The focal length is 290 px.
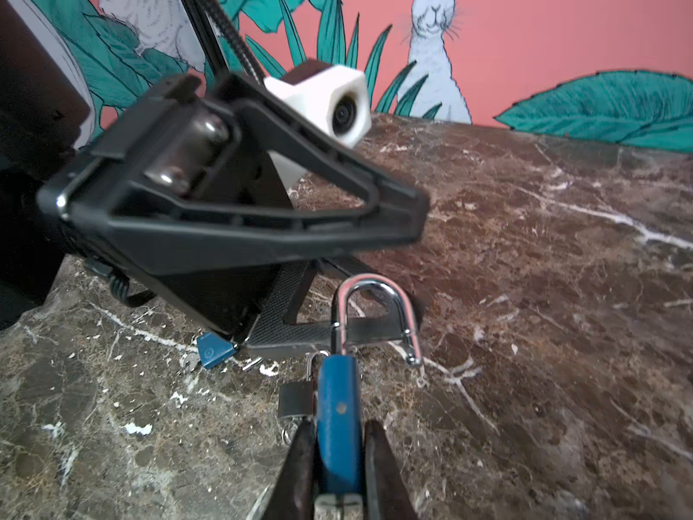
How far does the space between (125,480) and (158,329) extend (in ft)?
0.477

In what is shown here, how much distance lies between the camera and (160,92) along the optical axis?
0.100 metres

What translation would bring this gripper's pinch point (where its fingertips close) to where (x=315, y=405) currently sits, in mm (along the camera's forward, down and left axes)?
(160, 67, 24)

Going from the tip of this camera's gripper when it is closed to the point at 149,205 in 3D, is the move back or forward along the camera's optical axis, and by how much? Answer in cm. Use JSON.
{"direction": "back", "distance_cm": 1.8}

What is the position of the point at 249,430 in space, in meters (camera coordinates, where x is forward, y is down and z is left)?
(0.256, 0.145, 0.088)

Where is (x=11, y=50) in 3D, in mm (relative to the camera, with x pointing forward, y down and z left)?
(105, -72, 123)

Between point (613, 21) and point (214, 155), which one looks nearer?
point (214, 155)

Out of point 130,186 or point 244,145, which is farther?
point 244,145

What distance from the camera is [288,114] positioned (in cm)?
9.3

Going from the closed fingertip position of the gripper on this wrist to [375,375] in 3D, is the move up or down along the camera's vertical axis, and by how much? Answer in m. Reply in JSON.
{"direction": "down", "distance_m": 0.047}

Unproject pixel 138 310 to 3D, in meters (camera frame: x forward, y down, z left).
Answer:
(0.364, 0.062, 0.269)

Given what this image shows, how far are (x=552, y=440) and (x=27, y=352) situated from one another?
0.579 metres

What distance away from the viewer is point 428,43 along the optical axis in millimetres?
481

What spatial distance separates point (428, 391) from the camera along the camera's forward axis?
25.5cm

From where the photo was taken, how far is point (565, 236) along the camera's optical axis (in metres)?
0.329

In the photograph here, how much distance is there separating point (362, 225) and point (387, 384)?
0.224 meters

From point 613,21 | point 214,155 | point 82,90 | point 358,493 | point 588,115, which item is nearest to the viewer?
point 358,493

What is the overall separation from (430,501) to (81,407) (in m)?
0.357

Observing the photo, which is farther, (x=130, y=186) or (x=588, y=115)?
(x=588, y=115)

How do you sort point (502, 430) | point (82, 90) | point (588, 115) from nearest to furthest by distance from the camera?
point (502, 430)
point (588, 115)
point (82, 90)

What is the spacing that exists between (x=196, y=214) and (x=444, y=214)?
13.62 inches

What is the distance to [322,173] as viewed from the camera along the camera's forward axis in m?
0.091

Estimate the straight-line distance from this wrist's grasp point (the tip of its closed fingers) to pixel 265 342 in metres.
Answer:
0.051

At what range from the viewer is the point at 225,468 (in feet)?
0.791

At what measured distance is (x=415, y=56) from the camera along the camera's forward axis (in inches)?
19.78

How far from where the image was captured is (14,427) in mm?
294

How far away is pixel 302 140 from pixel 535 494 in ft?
0.865
